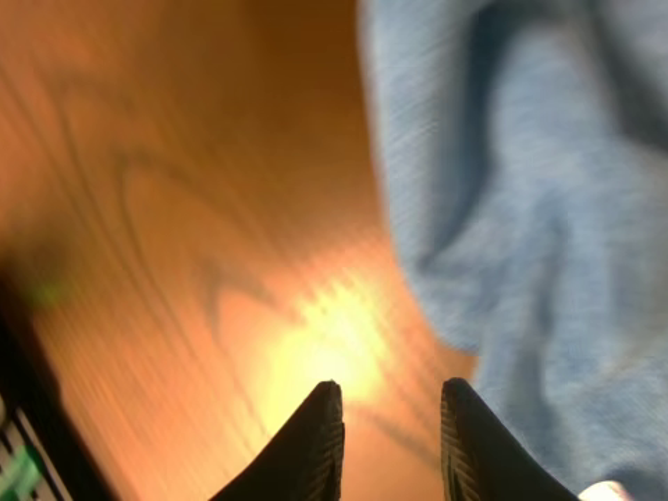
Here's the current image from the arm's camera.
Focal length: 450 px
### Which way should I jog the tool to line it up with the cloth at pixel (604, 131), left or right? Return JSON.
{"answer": "right"}

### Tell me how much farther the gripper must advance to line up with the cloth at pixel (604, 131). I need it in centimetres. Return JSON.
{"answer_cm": 12.1}

